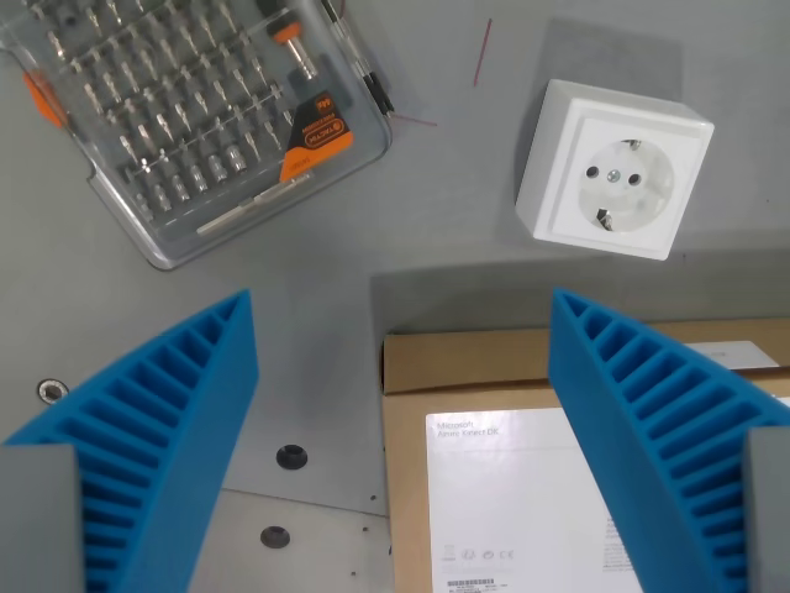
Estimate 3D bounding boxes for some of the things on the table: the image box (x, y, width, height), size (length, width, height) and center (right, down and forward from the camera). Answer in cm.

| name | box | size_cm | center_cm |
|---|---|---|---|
| white power socket | [516, 80, 199, 179] | [6.3, 6.3, 5.1] | [9.4, -5.9, 33.7] |

